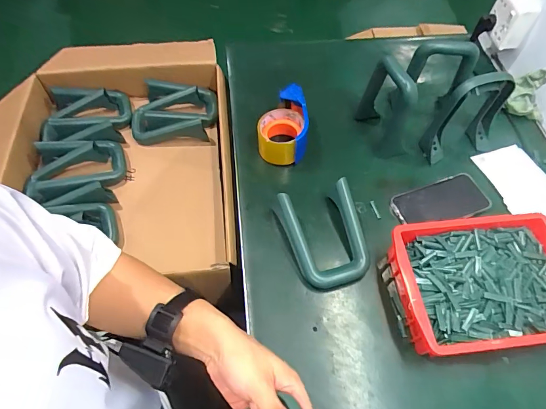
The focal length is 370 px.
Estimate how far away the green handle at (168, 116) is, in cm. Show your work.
Edge pixels: (132, 114), (217, 114)
Actual size ≈ 18.8 cm
Size in pixels = 217 - 132 = 85 px
Distance from the camera = focal length · actual size / size in pixels = 370 · 18.8 / 85 = 81.8 cm
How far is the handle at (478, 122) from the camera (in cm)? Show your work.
Edge pixels: (491, 72), (432, 164)
Actual size ≈ 19.4 cm
Size in pixels = √((491 - 432)² + (164 - 72)²) = 109 px
Distance from the camera = focal length · actual size / size in pixels = 370 · 19.4 / 109 = 65.9 cm
